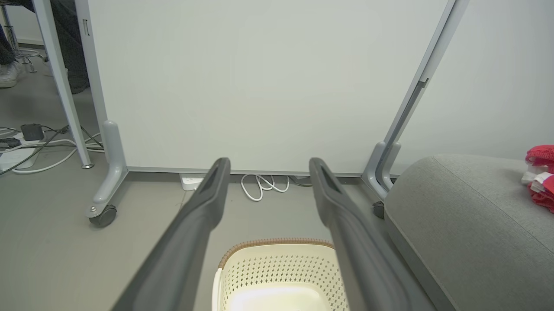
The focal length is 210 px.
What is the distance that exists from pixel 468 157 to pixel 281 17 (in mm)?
646

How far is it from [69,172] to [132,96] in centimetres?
44.3

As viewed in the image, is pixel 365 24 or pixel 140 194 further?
pixel 140 194

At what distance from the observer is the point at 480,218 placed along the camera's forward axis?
16.42 inches

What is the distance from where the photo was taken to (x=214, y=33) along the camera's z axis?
547 mm

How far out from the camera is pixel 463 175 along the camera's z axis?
1.624 feet

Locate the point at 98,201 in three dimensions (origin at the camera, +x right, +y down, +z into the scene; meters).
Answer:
(-0.497, 0.145, 0.572)

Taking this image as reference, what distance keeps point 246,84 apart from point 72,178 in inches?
27.71

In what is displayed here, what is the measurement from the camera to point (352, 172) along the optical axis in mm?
908

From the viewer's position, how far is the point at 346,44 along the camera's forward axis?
2.032ft

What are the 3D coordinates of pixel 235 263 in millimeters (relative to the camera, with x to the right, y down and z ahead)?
(-88, 246, 450)

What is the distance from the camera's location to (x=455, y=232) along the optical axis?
45.3cm

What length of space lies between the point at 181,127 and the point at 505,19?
113.0cm

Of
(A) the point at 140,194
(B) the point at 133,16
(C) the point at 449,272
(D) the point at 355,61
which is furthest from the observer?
(A) the point at 140,194

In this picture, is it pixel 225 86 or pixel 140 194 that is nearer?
pixel 225 86

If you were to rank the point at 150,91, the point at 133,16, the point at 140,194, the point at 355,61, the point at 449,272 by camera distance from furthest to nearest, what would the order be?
1. the point at 140,194
2. the point at 355,61
3. the point at 150,91
4. the point at 133,16
5. the point at 449,272

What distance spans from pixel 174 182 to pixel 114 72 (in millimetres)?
413

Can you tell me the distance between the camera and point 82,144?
0.74 m

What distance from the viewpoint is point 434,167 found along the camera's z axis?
1.820ft

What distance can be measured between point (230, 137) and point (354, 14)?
0.52m

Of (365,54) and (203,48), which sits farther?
(365,54)

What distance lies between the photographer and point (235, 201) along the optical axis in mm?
761

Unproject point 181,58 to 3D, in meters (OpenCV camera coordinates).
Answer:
(-0.258, -0.246, 0.564)
